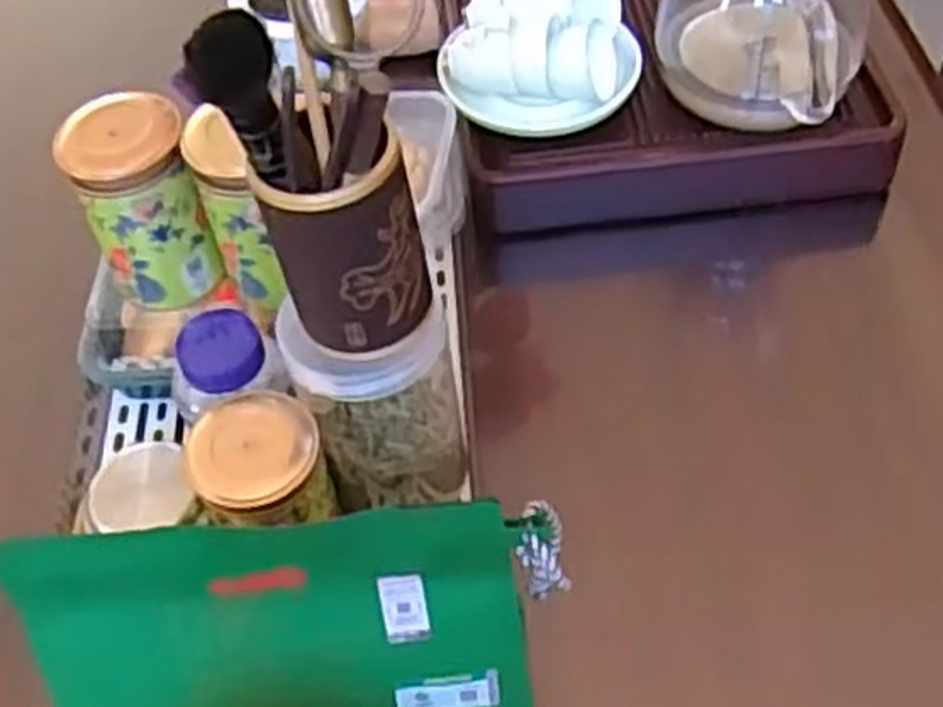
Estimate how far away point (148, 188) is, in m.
0.620
